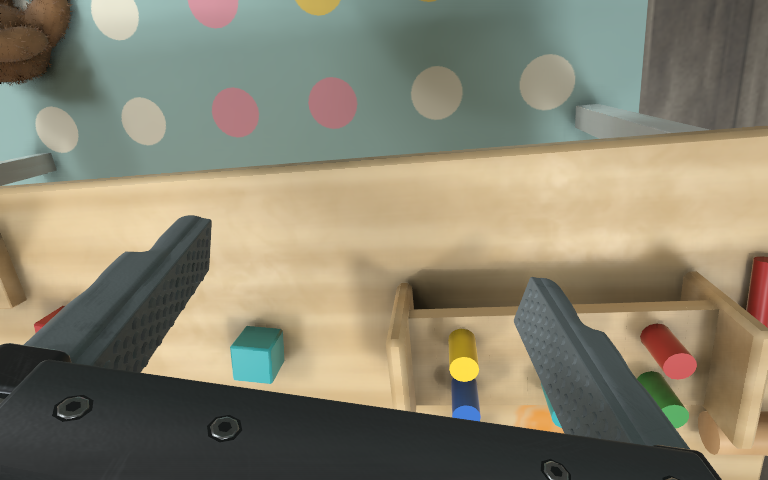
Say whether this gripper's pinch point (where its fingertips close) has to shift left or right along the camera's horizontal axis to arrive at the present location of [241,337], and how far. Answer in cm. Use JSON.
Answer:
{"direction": "left", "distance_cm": 13.5}

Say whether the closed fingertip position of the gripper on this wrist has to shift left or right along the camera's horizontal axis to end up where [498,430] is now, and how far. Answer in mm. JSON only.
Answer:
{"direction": "right", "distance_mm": 23}

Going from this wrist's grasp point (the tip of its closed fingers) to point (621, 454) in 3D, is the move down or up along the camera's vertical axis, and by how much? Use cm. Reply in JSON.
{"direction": "down", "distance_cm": 2.4}

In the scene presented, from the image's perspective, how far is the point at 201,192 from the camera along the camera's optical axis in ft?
1.418

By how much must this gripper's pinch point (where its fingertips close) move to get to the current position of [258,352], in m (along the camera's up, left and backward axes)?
(-0.094, 0.114, -0.274)

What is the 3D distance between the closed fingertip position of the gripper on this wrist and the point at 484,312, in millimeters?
239

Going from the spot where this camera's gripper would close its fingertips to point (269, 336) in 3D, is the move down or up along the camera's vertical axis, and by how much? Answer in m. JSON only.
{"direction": "down", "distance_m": 0.083}

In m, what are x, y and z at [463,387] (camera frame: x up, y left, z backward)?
(-0.121, -0.065, -0.381)

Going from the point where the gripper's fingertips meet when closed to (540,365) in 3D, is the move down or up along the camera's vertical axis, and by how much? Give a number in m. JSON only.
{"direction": "down", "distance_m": 0.028}

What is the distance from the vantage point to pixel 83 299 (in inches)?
4.11

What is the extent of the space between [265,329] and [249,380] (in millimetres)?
51

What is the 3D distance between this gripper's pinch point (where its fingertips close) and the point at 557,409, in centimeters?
7.2

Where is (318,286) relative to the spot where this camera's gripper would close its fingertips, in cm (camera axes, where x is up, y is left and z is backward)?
(-3.4, 5.9, -28.8)

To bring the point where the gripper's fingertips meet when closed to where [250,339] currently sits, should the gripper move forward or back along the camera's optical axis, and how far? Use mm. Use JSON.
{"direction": "forward", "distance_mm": 288}

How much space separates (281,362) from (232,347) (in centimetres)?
5.7

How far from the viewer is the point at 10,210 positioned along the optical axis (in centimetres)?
46.2

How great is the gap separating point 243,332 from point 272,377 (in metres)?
0.054

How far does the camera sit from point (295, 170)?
41.6 cm

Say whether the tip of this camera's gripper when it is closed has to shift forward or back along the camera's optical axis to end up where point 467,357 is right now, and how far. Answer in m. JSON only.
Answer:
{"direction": "forward", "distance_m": 0.181}

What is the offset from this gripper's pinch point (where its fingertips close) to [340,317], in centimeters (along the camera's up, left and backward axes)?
(-6.5, 3.9, -29.7)
